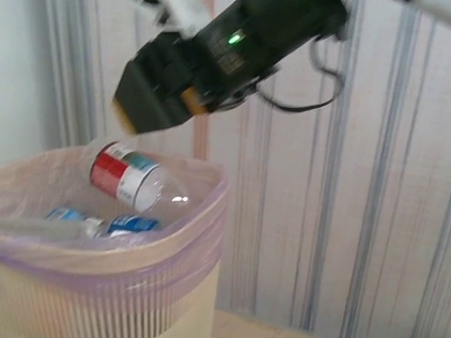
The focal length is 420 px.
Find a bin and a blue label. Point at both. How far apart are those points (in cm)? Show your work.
Bin: pixel (44, 302), depth ~ 32.5 cm
Blue label: pixel (125, 223), depth ~ 47.9 cm
Gap across the image ~ 5.9 cm
Depth gap = 47.9 - 32.5 = 15.4 cm
Total distance = sqrt(gap across the image**2 + depth gap**2) = sqrt(5.9**2 + 15.4**2) = 16.5 cm
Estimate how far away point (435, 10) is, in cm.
25.4
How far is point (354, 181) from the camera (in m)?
0.64
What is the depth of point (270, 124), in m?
0.66
